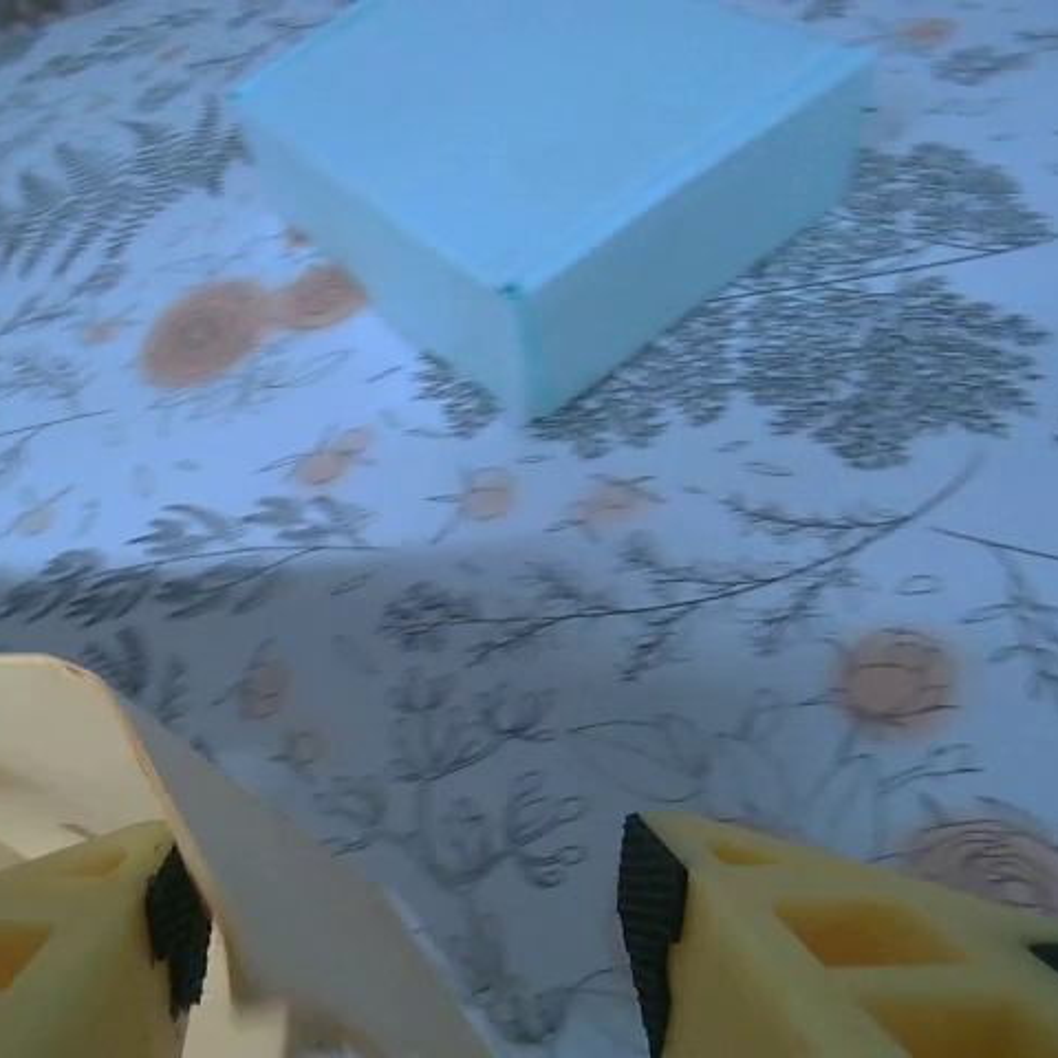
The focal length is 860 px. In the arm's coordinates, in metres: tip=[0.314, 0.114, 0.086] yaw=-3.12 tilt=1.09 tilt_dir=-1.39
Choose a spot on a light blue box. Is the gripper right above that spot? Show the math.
Light blue box: pixel (541, 177)
Where the gripper would land: (542, 962)
Offset right in the picture ~ 0.025 m
Offset up in the picture ~ 0.155 m
Picture right, in the arm's axes = (cos(yaw), sin(yaw)) = (cos(-3.12), sin(-3.12)) = (-1.000, -0.022)
Picture up, in the arm's axes = (-sin(yaw), cos(yaw)) = (0.022, -1.000)
Move = offset right * picture right + offset up * picture up = 0.025 * (-1.000, -0.022) + 0.155 * (0.022, -1.000) = (-0.022, -0.156) m
Goal = tip + move = (0.314, 0.114) + (-0.022, -0.156) = (0.292, -0.042) m
Distance to move = sqrt((-0.022)**2 + (-0.156)**2) = 0.158 m
Lined up (within 0.02 m)? 0.158 >= 0.02, so no
